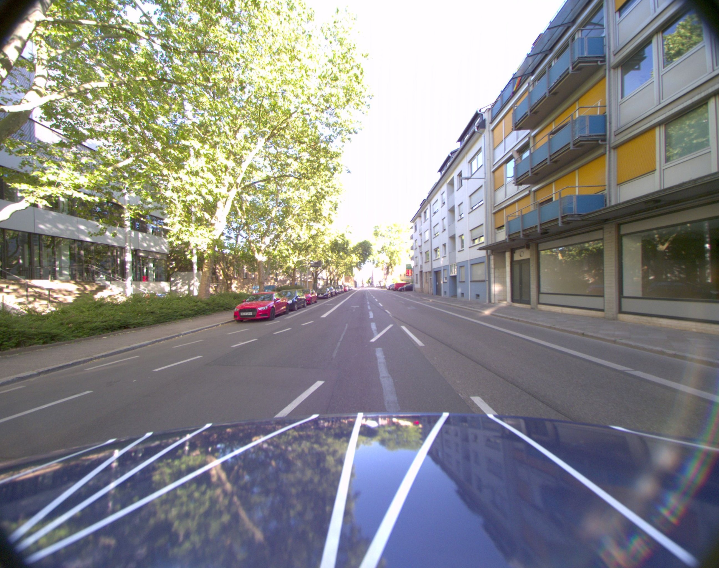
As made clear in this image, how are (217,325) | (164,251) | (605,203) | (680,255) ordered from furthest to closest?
(164,251), (680,255), (217,325), (605,203)

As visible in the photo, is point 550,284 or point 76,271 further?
point 76,271

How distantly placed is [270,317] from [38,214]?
18663 millimetres

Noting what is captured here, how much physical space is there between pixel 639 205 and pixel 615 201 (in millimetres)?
2149

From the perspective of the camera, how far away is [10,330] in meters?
6.30

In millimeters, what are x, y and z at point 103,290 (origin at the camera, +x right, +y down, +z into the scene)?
(-16237, 235, 15899)

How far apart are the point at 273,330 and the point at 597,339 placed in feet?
35.0

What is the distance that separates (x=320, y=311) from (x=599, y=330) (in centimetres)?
1357

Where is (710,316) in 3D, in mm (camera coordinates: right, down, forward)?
(8894, 740, 6428)

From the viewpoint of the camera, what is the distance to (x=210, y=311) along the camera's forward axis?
14155 mm

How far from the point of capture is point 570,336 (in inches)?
308

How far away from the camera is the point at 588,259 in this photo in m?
12.6

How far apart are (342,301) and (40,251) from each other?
21.9 metres

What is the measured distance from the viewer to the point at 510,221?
1497cm

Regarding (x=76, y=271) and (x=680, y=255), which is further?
(x=76, y=271)

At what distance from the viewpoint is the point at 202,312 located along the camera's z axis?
44.3 feet

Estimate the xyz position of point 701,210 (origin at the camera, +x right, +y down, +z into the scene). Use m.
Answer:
(8.80, -1.96, 6.53)

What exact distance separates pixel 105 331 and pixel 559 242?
712 inches

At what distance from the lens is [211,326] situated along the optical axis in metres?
11.5

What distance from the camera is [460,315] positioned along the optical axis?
1314 cm

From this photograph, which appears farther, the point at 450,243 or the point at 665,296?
the point at 450,243

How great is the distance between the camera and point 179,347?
7818 mm

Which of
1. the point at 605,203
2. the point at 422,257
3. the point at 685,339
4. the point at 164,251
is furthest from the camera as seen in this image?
the point at 422,257
